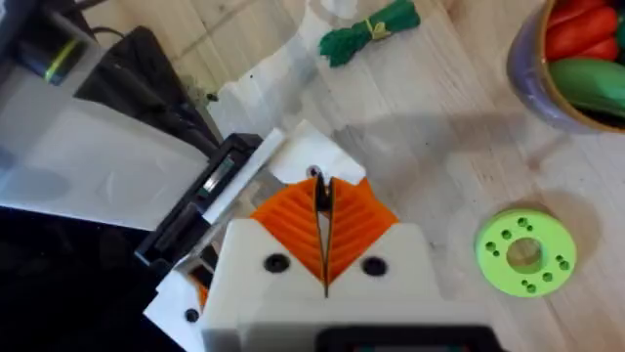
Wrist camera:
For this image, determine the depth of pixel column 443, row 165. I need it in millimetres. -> Approximately 375 mm.
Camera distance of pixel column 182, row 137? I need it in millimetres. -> Approximately 230 mm.
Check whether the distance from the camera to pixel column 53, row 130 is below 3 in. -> No.
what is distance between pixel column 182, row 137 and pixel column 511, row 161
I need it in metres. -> Approximately 0.312 m.
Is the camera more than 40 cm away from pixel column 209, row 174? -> No.
